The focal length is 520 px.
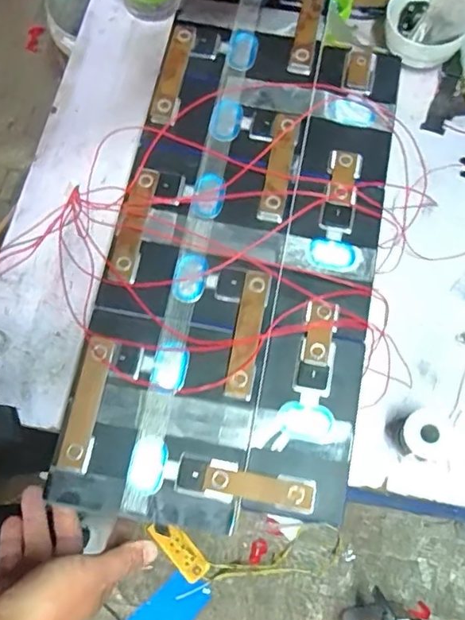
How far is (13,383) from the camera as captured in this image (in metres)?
0.626

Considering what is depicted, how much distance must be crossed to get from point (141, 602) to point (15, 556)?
2.832 ft

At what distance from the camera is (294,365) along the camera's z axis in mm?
424

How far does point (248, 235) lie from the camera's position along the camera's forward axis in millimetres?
467

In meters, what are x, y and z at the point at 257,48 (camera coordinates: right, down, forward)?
(0.025, -0.247, 0.535)

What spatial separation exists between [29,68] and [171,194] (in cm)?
152.3

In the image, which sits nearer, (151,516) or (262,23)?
(151,516)

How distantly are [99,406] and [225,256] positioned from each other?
160 mm

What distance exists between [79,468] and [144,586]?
3.165ft

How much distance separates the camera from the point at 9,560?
0.430 m

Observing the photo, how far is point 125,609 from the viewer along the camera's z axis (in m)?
1.148

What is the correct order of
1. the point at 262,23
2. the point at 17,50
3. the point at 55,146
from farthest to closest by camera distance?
the point at 17,50 > the point at 55,146 > the point at 262,23

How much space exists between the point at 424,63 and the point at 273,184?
42.5 centimetres

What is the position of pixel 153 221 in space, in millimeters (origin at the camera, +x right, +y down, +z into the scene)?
(-68, -73, 465)

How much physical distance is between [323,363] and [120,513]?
194 millimetres

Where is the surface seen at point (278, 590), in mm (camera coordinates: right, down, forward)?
(108, 662, 1160)

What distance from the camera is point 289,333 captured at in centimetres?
42.9

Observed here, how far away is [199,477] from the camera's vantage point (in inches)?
15.20

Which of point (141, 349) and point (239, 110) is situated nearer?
point (141, 349)

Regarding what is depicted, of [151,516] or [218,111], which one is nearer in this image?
[151,516]

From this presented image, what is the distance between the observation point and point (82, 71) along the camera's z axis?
0.827 meters

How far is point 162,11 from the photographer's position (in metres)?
0.813

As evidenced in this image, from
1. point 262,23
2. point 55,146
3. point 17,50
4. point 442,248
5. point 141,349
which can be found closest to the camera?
point 141,349
